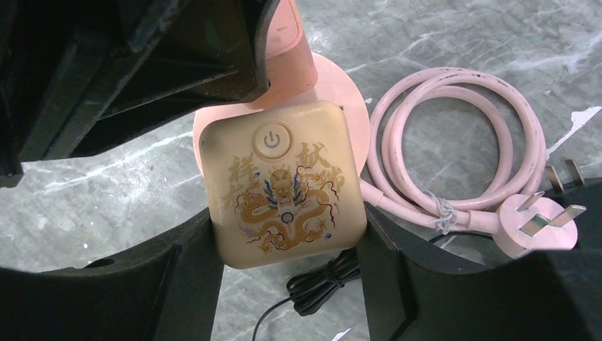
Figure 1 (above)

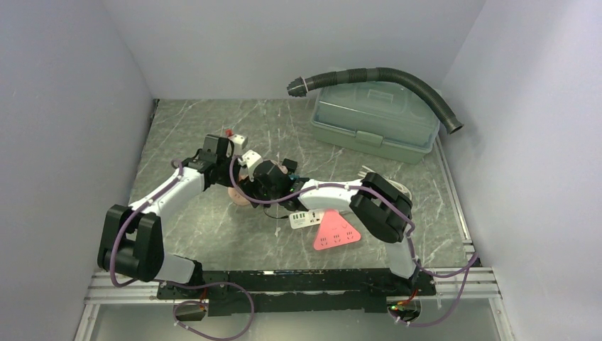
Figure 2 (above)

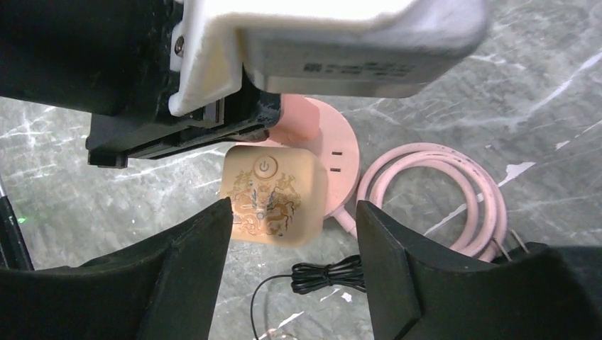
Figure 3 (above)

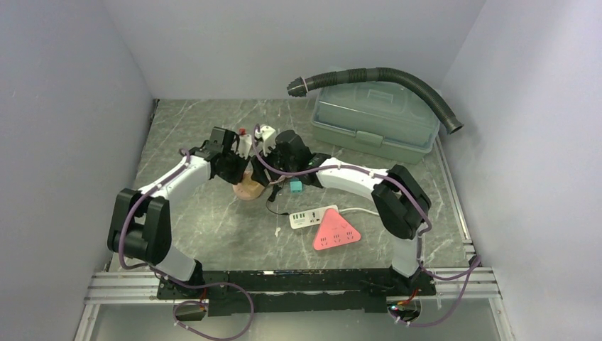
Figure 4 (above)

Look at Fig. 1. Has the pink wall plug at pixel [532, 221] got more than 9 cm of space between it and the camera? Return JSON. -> {"result": true}
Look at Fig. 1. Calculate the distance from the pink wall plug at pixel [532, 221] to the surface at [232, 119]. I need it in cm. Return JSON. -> {"result_cm": 17.1}
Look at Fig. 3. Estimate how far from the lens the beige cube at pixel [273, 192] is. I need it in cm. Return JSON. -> {"result_cm": 17.5}
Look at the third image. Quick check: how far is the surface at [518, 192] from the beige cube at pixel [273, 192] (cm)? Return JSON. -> {"result_cm": 18.8}
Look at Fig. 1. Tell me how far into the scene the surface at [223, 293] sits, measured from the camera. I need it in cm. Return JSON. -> {"result_cm": 19.6}
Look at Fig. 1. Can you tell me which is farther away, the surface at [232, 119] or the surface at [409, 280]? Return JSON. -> {"result": "surface at [232, 119]"}
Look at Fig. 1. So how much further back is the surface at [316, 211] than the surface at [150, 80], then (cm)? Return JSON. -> {"result_cm": 3.5}
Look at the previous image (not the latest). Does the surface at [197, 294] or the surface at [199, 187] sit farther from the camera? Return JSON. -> {"result": "surface at [199, 187]"}
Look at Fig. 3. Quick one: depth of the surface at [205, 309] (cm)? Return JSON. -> {"result_cm": 11.2}
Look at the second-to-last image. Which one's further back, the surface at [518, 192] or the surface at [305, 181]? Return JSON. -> {"result": "surface at [518, 192]"}
